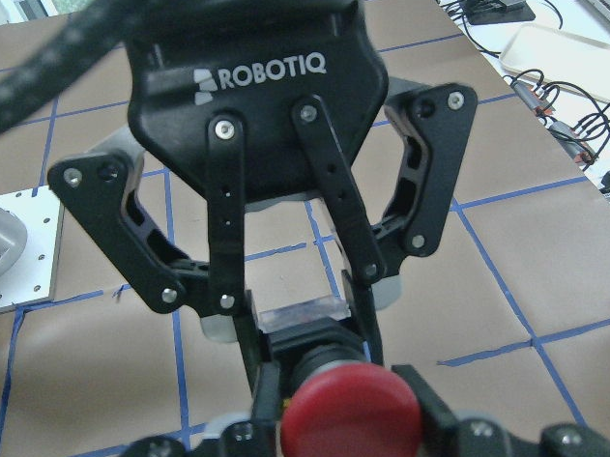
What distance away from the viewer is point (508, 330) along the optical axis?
614 millimetres

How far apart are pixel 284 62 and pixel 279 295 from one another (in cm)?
56.5

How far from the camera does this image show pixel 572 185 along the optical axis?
2.478 ft

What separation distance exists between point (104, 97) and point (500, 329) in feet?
3.04

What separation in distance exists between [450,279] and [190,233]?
1.388 ft

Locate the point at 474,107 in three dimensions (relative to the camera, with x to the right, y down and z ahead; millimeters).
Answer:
(56, -40, 150)

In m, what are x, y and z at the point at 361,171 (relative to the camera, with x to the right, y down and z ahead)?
(0.101, -0.103, 0.812)

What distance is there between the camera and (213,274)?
0.15 meters

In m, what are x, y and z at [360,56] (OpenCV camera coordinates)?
(0.017, -0.052, 0.135)

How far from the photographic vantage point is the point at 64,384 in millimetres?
619

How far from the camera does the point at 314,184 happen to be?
0.15 meters

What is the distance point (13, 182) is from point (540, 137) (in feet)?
3.30

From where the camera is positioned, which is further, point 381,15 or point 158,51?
point 381,15

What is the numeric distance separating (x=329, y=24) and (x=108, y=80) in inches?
42.14

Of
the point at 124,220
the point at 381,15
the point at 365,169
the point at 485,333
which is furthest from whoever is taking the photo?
the point at 381,15

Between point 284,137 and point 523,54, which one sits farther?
point 523,54

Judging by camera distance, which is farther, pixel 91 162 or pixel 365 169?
pixel 365 169

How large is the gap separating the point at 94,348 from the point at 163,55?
626mm

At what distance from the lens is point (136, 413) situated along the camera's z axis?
0.59 meters

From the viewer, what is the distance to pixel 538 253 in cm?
68.2

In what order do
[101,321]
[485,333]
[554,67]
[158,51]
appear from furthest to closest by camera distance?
[554,67] → [101,321] → [485,333] → [158,51]

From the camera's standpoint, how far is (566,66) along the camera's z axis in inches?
40.58

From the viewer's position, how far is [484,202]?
74.9cm
